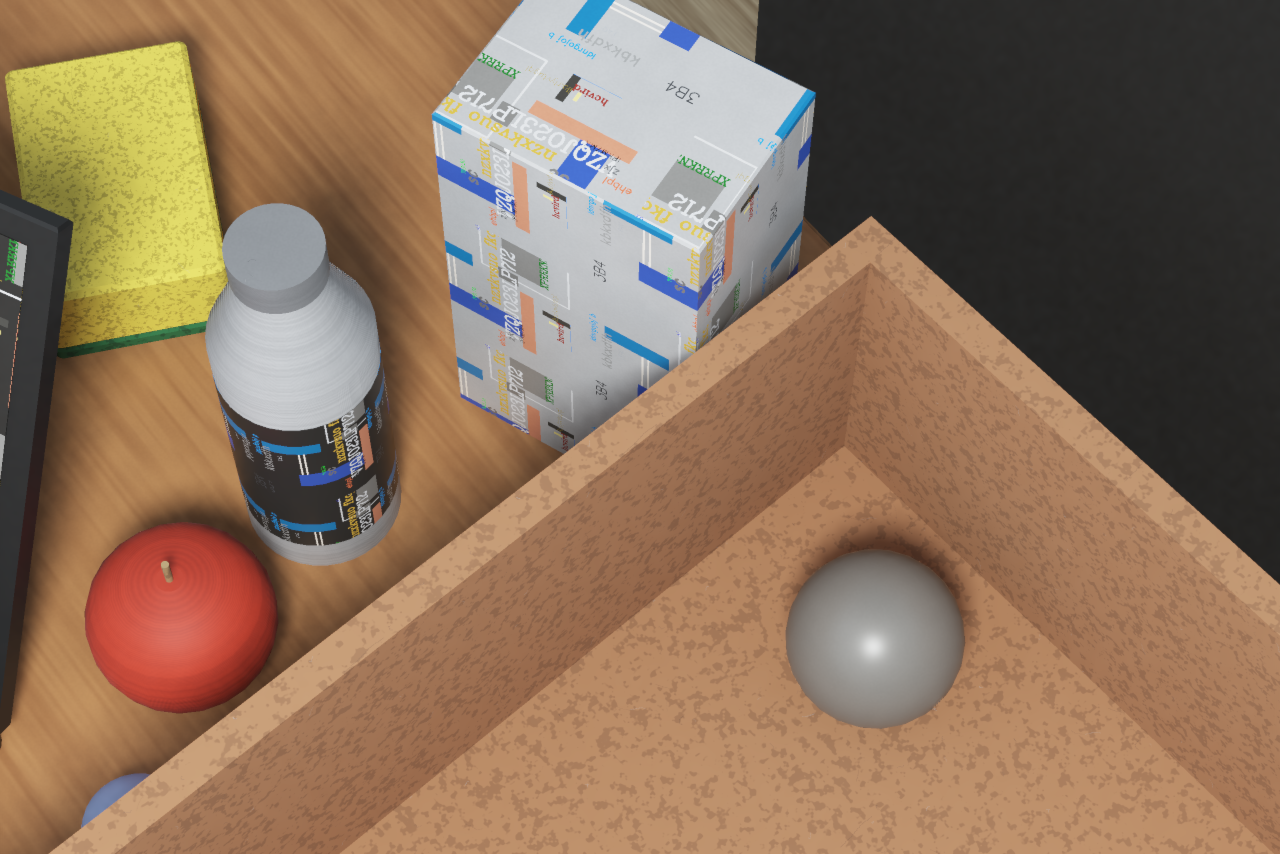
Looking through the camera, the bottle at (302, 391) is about 845 millimeters away.
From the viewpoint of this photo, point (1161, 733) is 903 millimeters away.
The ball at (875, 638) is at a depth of 868 millimeters.
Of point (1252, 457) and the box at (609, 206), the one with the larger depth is point (1252, 457).
